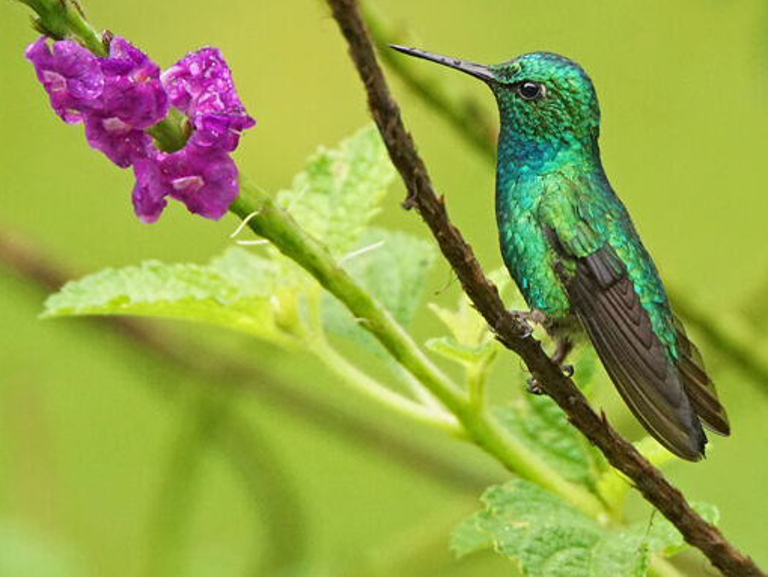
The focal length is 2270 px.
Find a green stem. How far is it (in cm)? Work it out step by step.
Position in the image: (405, 348)
Opposite edges: (240, 195), (607, 520)
Size in pixels = √((607 - 240)² + (520 - 195)²) = 490 px
Real size ≈ 7.7 cm
Distance = focal length × real size / size in pixels = 2270 × 7.7 / 490 = 35.7 cm
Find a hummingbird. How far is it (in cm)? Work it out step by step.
Position in the image: (588, 247)
Opposite edges: (497, 64), (690, 458)
Size in pixels = √((690 - 497)² + (458 - 64)²) = 439 px
Real size ≈ 7.4 cm
Distance = focal length × real size / size in pixels = 2270 × 7.4 / 439 = 38.3 cm
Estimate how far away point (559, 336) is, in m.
0.382
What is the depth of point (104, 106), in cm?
31.8
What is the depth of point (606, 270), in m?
0.379
